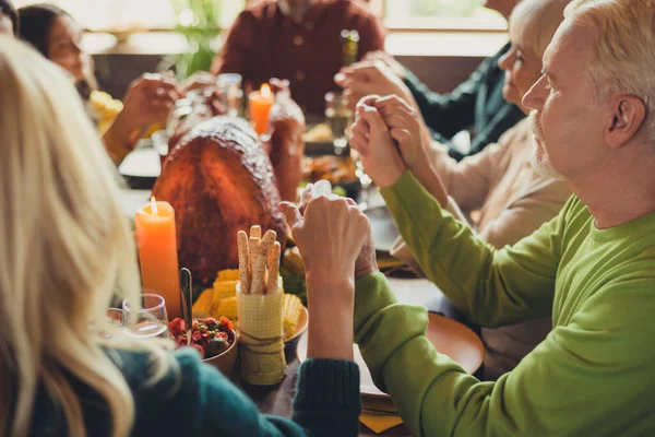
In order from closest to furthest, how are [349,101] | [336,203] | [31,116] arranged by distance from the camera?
1. [31,116]
2. [336,203]
3. [349,101]

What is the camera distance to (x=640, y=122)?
3.26ft

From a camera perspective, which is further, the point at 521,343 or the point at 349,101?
the point at 349,101

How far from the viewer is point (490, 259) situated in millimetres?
1478

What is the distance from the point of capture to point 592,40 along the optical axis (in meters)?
1.02

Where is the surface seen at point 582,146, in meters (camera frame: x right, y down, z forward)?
(0.41, -0.11, 1.06)

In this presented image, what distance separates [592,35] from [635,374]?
1.67 feet

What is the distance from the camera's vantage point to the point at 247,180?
1.37m

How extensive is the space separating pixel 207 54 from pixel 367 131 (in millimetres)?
3012

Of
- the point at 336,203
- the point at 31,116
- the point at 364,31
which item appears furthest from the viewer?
the point at 364,31

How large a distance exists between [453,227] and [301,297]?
1.25ft

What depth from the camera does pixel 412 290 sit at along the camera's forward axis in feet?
5.15

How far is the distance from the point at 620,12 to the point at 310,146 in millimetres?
1522

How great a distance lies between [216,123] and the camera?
56.1 inches

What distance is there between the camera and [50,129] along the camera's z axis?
1.99 ft

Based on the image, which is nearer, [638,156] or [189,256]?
[638,156]

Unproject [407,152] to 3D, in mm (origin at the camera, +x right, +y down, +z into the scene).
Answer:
(187, -154, 1544)

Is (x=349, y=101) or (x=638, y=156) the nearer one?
(x=638, y=156)

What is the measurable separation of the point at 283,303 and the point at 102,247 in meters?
0.61

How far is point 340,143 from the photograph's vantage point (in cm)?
234

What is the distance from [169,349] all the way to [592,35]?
0.77 meters

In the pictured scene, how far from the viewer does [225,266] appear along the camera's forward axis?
1.41 metres

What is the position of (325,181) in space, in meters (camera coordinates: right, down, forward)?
(0.00, -0.06, 1.11)
